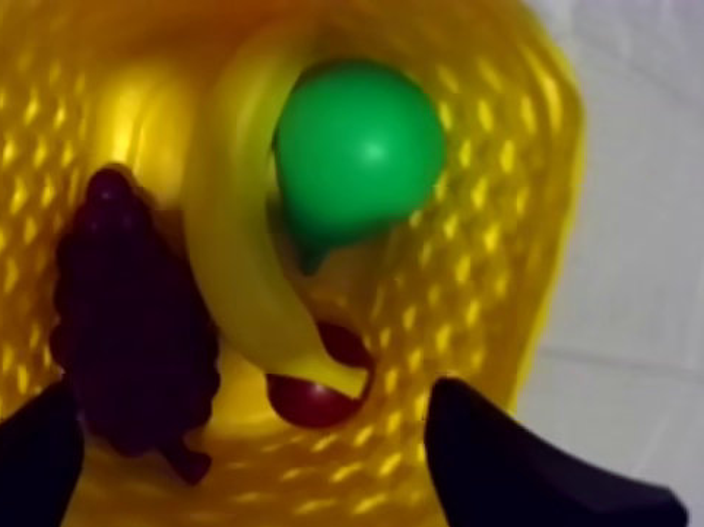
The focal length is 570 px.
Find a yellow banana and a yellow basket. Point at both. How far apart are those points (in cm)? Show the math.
Yellow banana: at (262, 316), depth ≈ 20.8 cm
Yellow basket: at (88, 73), depth ≈ 19.3 cm
Gap across the image ≈ 11.0 cm
Depth gap = 20.8 - 19.3 = 1.5 cm
Straight-line distance = sqrt(gap across the image^2 + depth gap^2) = sqrt(11.0^2 + 1.5^2) = 11.1 cm
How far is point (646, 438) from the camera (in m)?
0.33
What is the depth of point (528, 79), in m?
0.16
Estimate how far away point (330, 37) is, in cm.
21.1
